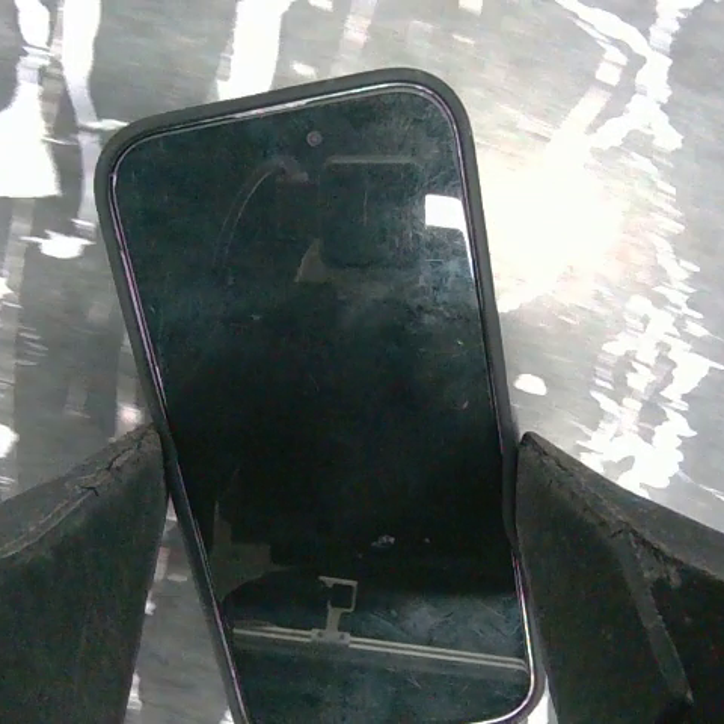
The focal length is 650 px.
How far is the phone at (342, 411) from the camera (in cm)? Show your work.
Actual size ≈ 7.3 cm
Endpoints: (163, 438), (506, 387)
Size in the image = sqrt((506 - 163)^2 + (438 - 387)^2) = 347 px
Depth = focal length * actual size / size in the image = 650 * 7.3 / 347 = 13.7 cm
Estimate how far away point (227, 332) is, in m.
0.132
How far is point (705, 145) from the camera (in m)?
0.138
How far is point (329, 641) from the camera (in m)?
0.148
